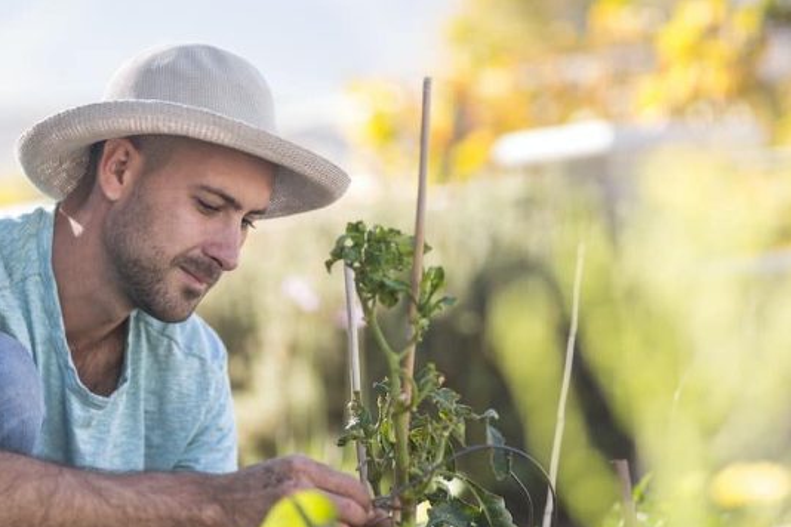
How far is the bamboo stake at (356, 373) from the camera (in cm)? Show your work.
Edge pixels: (351, 268), (361, 479)
Actual size ≈ 16.6 cm
Size in pixels = sqrt((361 - 351)^2 + (479 - 268)^2) = 211 px
Focal length ≈ 2410 px
Distance from the camera = focal length * actual size / size in pixels = 2410 * 16.6 / 211 = 189.6 cm
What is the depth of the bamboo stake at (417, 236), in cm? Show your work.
Edge pixels: (429, 76), (409, 396)
Actual size ≈ 23.9 cm
Size in pixels = sqrt((429 - 409)^2 + (396 - 76)^2) = 321 px
Distance from the camera = focal length * actual size / size in pixels = 2410 * 23.9 / 321 = 179.4 cm
